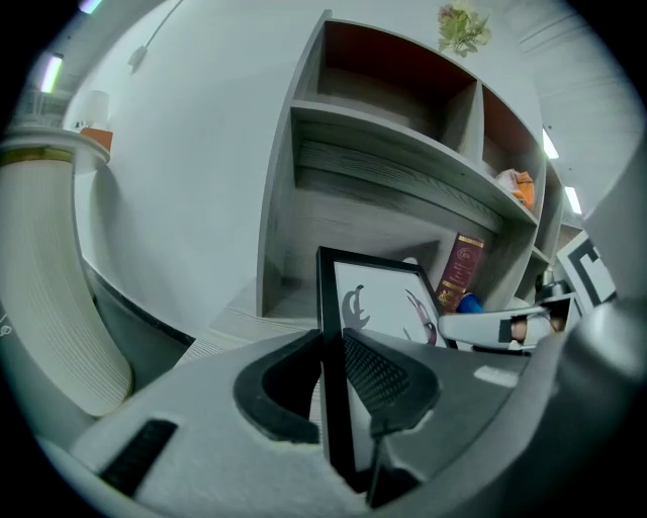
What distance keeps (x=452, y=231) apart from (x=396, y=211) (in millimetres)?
174

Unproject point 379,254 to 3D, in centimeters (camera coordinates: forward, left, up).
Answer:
(35.2, -12.5, 0.7)

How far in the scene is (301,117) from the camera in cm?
17.5

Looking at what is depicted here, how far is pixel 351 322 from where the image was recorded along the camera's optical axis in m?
0.121

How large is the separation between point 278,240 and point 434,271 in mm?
403

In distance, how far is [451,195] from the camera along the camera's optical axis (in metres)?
0.288

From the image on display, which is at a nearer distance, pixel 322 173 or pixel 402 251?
pixel 322 173

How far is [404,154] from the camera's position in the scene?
0.719 ft

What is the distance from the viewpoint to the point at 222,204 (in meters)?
0.316

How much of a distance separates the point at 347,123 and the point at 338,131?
30mm

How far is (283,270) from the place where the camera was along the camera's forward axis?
357 mm

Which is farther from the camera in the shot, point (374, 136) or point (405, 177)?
point (405, 177)

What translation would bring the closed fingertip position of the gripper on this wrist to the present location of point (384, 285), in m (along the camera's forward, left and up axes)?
(0.035, -0.049, 0.025)

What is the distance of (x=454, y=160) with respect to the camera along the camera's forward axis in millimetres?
170

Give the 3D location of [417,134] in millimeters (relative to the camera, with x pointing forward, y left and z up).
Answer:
(158, -124, 170)

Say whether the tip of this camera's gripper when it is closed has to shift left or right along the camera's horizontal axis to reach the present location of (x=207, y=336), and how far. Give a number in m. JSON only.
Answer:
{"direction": "left", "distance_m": 0.184}

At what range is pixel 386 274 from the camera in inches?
6.01

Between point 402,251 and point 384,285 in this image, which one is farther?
point 402,251

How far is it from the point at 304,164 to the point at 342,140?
8.9 centimetres

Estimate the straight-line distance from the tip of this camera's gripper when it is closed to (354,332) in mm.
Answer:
16

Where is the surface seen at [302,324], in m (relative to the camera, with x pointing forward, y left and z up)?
(0.258, 0.043, -0.120)

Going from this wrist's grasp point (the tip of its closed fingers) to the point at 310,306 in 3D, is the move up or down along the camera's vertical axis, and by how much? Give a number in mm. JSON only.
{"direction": "down", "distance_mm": 51}

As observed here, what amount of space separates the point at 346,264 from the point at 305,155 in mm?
254

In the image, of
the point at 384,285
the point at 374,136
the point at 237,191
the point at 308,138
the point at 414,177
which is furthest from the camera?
the point at 237,191

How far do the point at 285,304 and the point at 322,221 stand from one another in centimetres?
19.4

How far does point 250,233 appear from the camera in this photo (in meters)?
0.340

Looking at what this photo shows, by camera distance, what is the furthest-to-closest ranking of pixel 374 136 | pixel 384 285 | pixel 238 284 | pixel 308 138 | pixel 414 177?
1. pixel 238 284
2. pixel 414 177
3. pixel 308 138
4. pixel 374 136
5. pixel 384 285
